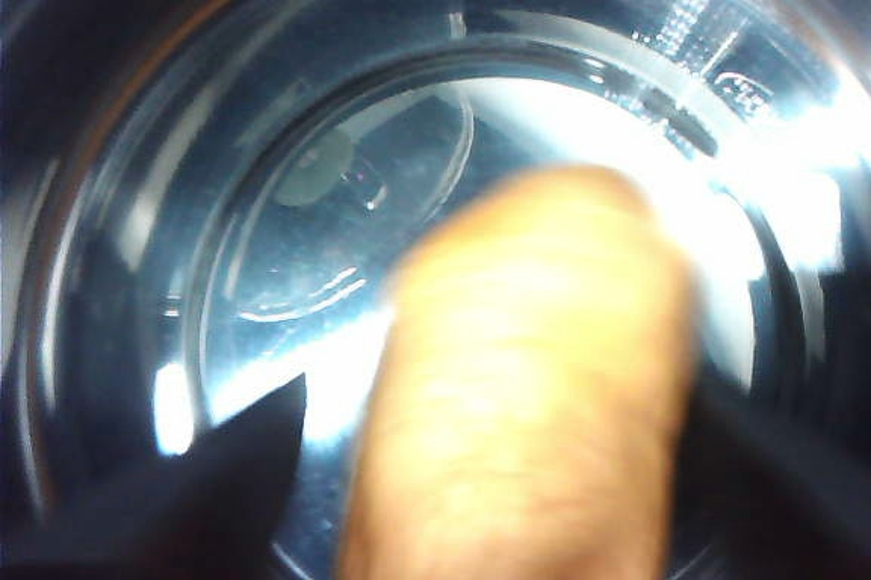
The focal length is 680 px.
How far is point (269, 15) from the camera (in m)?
0.14
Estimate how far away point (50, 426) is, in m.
0.14
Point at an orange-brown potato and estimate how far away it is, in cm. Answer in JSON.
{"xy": [522, 425], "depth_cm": 8.5}
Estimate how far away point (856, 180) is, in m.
0.13
